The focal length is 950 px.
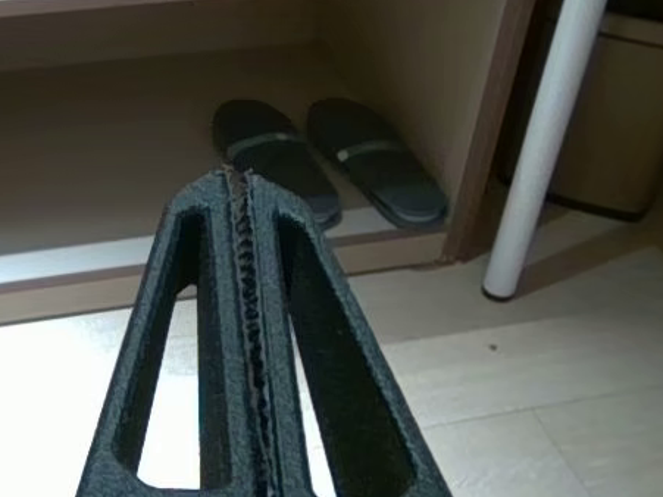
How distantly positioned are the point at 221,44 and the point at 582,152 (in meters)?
0.559

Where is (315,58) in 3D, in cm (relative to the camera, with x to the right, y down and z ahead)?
(-3.1, -29.5, 149.9)

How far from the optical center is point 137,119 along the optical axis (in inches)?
52.78

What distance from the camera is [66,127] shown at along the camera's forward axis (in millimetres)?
1310

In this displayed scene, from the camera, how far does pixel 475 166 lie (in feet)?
4.039

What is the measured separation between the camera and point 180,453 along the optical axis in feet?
3.194

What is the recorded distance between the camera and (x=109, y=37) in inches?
56.73

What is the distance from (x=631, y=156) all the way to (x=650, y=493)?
495 millimetres

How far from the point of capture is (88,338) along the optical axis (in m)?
1.084

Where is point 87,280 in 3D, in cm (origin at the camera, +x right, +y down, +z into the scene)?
(-29.4, 3.8, 111.6)

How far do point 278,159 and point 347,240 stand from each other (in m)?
0.151

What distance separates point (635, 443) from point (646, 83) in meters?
0.472

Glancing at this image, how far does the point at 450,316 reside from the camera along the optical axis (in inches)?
46.89

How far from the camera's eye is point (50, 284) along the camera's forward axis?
43.31 inches

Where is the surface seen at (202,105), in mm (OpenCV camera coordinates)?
(-192, -209, 1381)

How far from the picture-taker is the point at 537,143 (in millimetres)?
1130

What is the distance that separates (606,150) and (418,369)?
44.3 cm

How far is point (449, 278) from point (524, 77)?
28.9 centimetres
